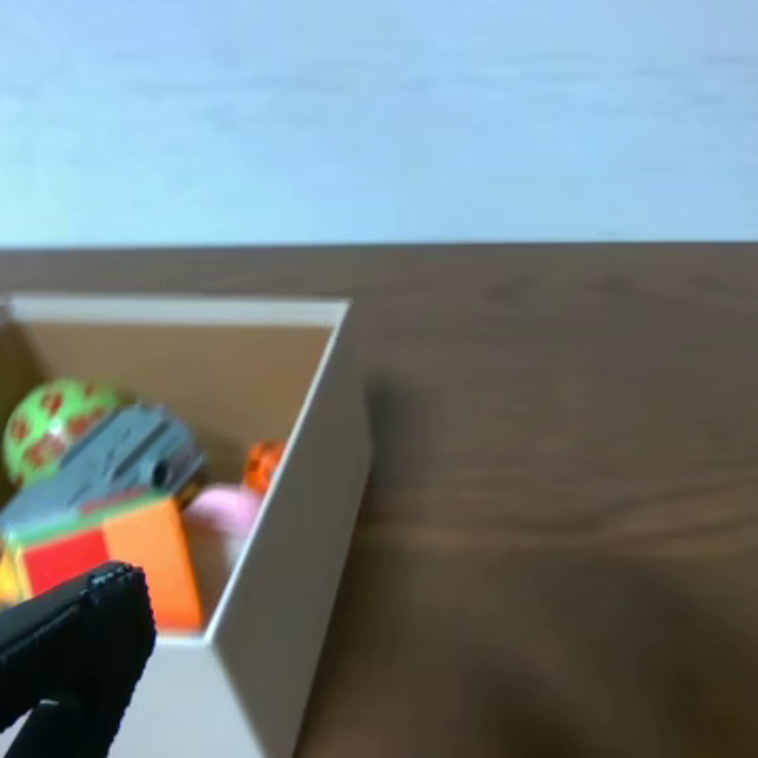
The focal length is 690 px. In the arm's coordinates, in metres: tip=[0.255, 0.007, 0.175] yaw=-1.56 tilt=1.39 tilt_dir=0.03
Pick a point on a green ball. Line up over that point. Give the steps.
Green ball: at (66, 403)
Going straight down, the gripper lands: below the picture
Offset right in the picture ≈ -0.207 m
Offset up in the picture ≈ 0.206 m
Picture right, in the arm's axes = (cos(yaw), sin(yaw)) = (cos(-1.56), sin(-1.56)) = (0.011, -1.000)
Picture up, in the arm's axes = (-sin(yaw), cos(yaw)) = (1.000, 0.011)
Move = offset right · picture right + offset up · picture up = -0.207 · (0.011, -1.000) + 0.206 · (1.000, 0.011) = (0.204, 0.209) m
Goal = tip + move = (0.255, 0.007) + (0.204, 0.209) = (0.459, 0.216) m
Length of the move = √(0.204² + 0.209²) = 0.292 m
Already lined up (within 0.02 m)? 0.292 ≥ 0.02, so no
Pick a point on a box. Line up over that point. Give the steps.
Box: at (245, 361)
Going straight down, the gripper lands: below the picture
Offset right in the picture ≈ -0.126 m
Offset up in the picture ≈ 0.238 m
Picture right, in the arm's axes = (cos(yaw), sin(yaw)) = (cos(-1.56), sin(-1.56)) = (0.011, -1.000)
Picture up, in the arm's axes = (-sin(yaw), cos(yaw)) = (1.000, 0.011)
Move = offset right · picture right + offset up · picture up = -0.126 · (0.011, -1.000) + 0.238 · (1.000, 0.011) = (0.237, 0.129) m
Goal = tip + move = (0.255, 0.007) + (0.237, 0.129) = (0.492, 0.136) m
Length of the move = √(0.237² + 0.129²) = 0.270 m
Already lined up (within 0.02 m)? 0.270 ≥ 0.02, so no
